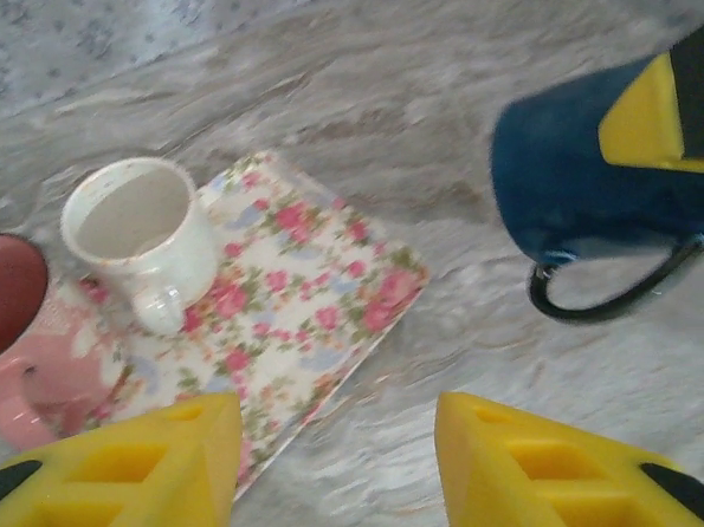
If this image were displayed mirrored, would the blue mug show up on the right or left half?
Left.

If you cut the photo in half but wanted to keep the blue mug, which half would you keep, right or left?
Right.

